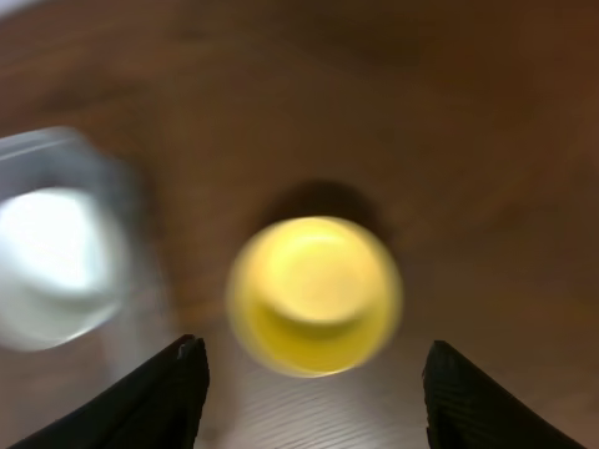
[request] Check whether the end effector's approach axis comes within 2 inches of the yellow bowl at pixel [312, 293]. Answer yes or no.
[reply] No
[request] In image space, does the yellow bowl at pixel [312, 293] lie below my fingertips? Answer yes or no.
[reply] No
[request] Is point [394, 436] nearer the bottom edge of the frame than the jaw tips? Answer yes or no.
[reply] Yes
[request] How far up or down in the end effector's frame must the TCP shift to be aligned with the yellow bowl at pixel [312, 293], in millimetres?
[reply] 132 down
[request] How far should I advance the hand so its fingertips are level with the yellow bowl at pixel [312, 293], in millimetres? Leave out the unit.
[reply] 224
